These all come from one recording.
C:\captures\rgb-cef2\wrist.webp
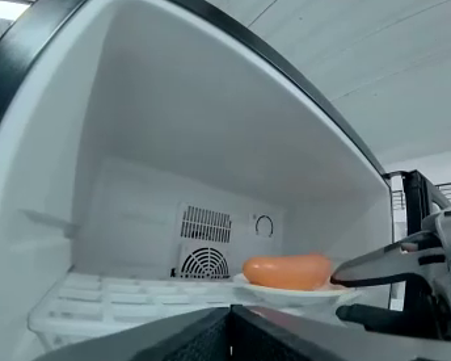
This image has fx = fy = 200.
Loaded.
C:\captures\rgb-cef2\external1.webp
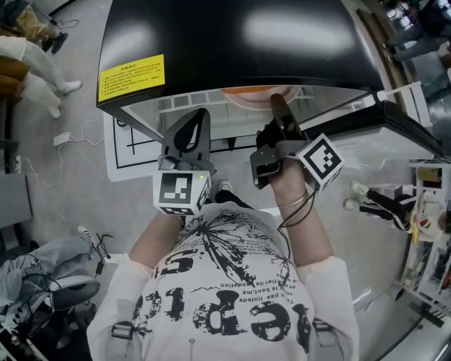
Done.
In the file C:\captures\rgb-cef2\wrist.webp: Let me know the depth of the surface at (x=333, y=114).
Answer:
16.3 centimetres
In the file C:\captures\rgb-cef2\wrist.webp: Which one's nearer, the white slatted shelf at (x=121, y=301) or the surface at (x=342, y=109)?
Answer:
The white slatted shelf at (x=121, y=301)
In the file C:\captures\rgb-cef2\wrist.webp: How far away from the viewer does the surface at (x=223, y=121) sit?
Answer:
16.2 centimetres
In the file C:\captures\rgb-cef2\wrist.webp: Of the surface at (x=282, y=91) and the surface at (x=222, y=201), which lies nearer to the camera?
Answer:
The surface at (x=282, y=91)
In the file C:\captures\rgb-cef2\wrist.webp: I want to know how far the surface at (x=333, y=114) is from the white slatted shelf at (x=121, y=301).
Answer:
22.4 centimetres
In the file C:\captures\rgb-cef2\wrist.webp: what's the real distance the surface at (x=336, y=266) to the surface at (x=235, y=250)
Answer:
16.7 centimetres
